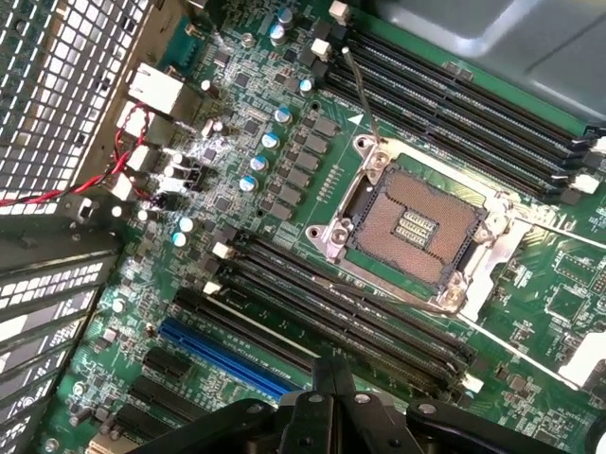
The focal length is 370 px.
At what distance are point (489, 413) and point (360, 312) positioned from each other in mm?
93

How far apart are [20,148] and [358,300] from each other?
16.9 cm

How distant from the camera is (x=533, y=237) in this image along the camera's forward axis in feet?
0.656

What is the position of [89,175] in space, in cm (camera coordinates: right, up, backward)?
(-10.9, 2.9, -18.9)

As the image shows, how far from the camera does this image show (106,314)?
22.3 centimetres

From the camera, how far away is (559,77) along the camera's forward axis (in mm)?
174

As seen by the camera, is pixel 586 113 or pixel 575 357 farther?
pixel 586 113

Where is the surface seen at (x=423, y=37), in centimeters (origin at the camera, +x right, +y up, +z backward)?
(6.5, 10.4, -19.8)

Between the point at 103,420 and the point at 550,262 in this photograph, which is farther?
the point at 103,420

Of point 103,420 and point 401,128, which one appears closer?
point 401,128

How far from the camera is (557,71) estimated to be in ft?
0.563

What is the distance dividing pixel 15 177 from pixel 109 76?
6.0 centimetres

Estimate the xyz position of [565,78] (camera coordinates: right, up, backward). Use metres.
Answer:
(0.124, 0.072, -0.174)

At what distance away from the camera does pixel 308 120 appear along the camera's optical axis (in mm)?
205

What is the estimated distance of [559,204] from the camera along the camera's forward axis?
0.647ft

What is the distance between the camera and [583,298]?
0.200m

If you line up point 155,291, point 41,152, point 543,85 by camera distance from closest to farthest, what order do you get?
point 41,152 → point 543,85 → point 155,291

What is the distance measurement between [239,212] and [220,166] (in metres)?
0.028

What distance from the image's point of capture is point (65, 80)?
149mm

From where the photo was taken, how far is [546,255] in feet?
0.656

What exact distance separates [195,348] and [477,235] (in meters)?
0.168

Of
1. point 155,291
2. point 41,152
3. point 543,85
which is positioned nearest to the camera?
point 41,152

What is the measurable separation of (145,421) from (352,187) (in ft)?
0.599
